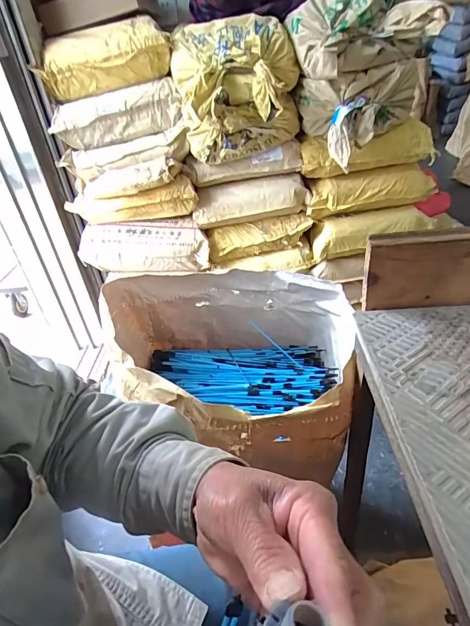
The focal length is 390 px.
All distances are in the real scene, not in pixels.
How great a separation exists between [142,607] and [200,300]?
48.0 centimetres

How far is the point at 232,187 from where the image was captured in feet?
4.355

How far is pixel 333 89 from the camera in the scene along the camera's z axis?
1.123 m

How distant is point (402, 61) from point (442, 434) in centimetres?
122.1

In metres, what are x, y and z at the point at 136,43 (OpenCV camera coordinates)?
(-0.276, -0.752, 1.076)

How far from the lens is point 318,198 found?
1310 millimetres

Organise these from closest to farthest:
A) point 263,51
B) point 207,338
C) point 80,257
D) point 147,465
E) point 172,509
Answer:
1. point 172,509
2. point 147,465
3. point 207,338
4. point 263,51
5. point 80,257

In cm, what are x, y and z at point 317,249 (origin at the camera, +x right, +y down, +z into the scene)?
(30.8, -23.5, 143.4)

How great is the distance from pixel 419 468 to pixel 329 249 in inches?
45.70

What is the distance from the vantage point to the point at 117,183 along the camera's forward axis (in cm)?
124.3

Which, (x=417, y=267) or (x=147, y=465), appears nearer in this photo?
(x=147, y=465)

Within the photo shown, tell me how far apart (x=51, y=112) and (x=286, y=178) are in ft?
2.464

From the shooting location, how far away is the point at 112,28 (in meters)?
1.059

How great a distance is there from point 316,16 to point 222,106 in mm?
377

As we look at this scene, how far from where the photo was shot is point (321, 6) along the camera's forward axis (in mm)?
1068

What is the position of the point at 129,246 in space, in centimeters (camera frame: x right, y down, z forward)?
(-37.7, -23.8, 137.9)

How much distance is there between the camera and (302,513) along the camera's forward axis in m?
0.184

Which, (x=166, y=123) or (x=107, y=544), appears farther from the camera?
(x=166, y=123)

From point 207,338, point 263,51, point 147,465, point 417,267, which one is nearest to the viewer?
point 147,465

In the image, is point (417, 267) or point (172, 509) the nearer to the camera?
point (172, 509)

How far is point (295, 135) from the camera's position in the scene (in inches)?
49.52

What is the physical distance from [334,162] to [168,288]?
29.91 inches

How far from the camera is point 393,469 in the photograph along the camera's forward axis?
3.652 feet
